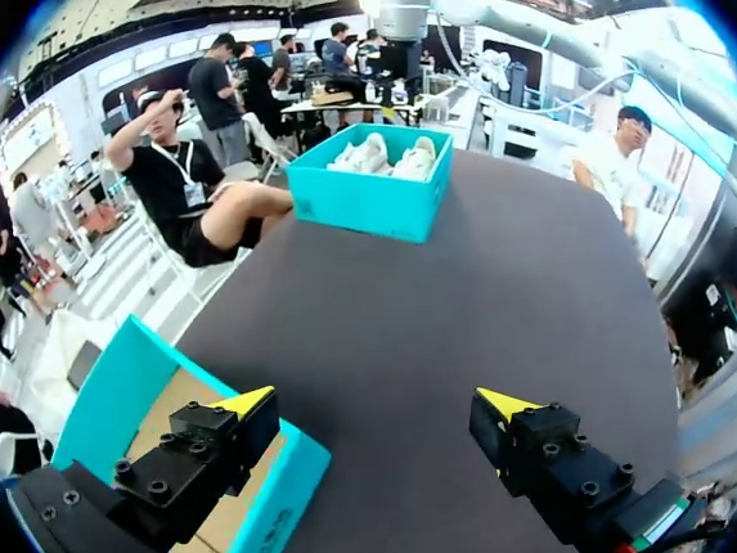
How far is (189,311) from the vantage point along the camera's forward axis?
1439mm

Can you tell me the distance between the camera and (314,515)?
222 millimetres

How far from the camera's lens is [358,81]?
1.785 m

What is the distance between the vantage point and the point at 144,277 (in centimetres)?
168.2

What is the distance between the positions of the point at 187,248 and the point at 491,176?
1.150 meters

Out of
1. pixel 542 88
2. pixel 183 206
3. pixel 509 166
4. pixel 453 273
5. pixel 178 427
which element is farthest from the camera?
pixel 542 88

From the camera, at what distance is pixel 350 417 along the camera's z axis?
0.314m

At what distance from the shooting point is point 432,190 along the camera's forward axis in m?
0.500

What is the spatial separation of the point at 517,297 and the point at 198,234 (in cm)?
99.9

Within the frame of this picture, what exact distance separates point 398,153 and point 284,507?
860 mm

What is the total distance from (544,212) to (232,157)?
2.213 meters

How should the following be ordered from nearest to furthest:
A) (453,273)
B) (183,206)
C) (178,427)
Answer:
(178,427) < (453,273) < (183,206)

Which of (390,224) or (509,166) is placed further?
(509,166)

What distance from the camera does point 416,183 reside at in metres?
0.442

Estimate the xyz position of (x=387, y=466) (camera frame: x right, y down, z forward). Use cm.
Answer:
(2.2, 22.5, 26.7)

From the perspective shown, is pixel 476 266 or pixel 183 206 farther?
pixel 183 206

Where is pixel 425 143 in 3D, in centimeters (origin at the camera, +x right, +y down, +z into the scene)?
(14.7, -35.5, 65.2)

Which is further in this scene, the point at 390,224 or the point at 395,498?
the point at 390,224

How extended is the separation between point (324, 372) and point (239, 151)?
2.182 metres

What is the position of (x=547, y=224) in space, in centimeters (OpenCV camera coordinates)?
(46.4, -14.2, 59.1)

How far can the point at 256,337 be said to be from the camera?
0.402 metres

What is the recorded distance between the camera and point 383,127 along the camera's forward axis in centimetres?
73.2

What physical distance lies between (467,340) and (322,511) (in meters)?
0.314
